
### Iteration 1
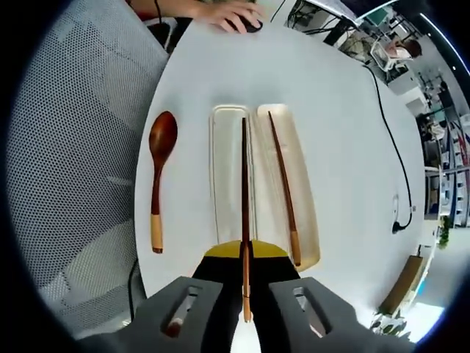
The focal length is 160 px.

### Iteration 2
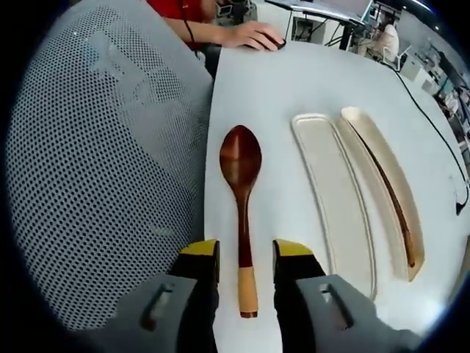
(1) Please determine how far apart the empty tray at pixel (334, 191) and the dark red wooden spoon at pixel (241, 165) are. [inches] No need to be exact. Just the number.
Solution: 4
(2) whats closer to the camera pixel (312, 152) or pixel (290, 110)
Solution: pixel (312, 152)
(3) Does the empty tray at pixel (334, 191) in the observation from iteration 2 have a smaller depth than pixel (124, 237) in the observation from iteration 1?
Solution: yes
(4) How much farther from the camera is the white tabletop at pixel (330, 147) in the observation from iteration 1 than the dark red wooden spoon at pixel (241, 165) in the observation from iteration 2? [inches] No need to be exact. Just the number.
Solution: 4
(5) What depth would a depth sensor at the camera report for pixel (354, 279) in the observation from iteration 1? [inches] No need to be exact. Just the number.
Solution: 9
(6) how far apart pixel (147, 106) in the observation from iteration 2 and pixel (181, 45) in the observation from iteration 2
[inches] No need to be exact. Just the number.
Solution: 5
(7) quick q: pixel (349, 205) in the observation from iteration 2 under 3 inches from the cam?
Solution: no
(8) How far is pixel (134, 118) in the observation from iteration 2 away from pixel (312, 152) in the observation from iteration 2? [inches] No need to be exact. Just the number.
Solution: 7
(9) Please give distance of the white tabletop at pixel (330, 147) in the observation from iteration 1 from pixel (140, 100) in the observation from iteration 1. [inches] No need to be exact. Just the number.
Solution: 13
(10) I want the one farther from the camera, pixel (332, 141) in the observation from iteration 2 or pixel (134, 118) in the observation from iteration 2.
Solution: pixel (332, 141) in the observation from iteration 2
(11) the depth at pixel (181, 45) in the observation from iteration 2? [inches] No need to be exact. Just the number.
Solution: 6
